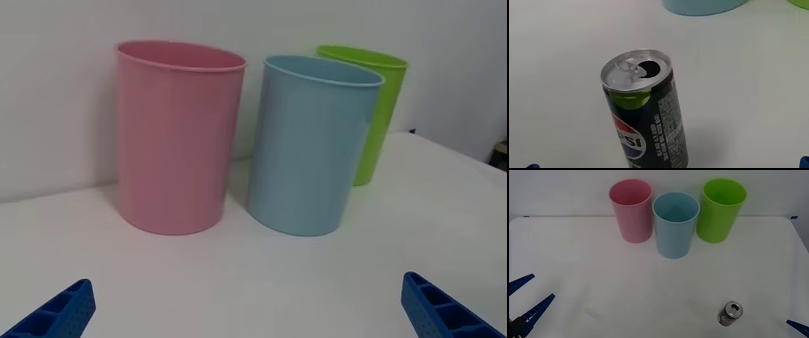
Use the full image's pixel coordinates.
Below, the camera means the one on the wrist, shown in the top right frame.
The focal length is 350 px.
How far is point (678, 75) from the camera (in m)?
0.415
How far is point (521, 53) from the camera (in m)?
0.522
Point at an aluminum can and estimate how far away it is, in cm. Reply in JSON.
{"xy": [644, 118], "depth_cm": 24.3}
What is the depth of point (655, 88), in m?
0.234
